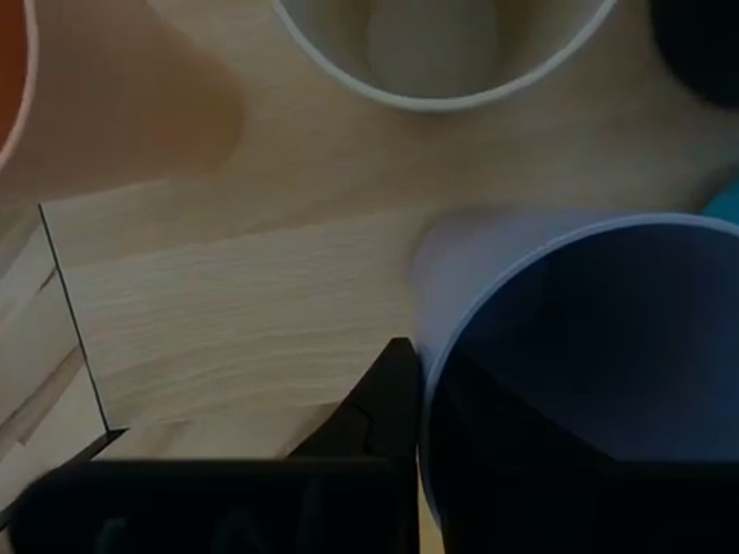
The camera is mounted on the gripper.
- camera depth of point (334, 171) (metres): 0.222
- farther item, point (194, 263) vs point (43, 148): point (194, 263)
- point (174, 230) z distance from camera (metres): 0.236
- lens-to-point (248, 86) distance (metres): 0.216
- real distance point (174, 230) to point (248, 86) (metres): 0.074
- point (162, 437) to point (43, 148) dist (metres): 0.235
